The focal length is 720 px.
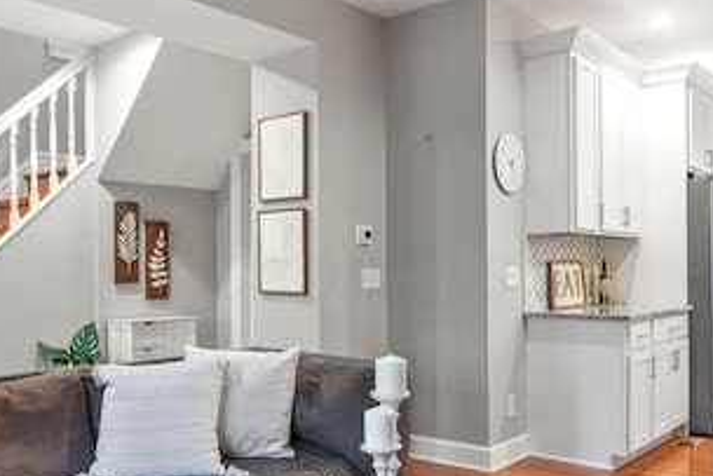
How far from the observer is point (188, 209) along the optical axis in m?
6.17

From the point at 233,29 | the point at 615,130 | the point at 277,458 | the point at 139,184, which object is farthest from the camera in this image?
the point at 139,184

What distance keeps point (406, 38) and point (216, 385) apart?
2714 millimetres

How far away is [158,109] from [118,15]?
1.67 meters

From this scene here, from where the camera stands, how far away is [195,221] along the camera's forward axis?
6.21m

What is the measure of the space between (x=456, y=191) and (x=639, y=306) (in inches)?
71.7

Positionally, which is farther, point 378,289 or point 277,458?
point 378,289

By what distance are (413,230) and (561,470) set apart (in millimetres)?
1651

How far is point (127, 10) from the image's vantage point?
359 centimetres

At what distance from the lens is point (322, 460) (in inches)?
106

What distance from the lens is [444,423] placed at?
4268 mm

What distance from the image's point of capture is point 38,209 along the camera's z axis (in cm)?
506

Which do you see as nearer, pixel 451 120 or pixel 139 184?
pixel 451 120

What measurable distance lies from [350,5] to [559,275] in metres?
2.19

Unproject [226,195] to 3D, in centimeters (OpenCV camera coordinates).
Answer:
(-114, -36, 630)

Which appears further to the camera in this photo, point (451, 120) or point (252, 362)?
point (451, 120)

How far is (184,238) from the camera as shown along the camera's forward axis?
612 centimetres

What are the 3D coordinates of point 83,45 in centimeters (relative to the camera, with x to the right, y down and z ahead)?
(-205, -143, 550)

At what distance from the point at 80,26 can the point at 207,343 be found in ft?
9.02

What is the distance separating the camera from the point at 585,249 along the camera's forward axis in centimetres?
519

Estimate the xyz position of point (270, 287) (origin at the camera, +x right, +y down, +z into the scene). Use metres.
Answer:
(-0.52, 0.30, 4.31)

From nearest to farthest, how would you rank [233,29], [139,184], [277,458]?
1. [277,458]
2. [233,29]
3. [139,184]

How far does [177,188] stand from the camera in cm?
605
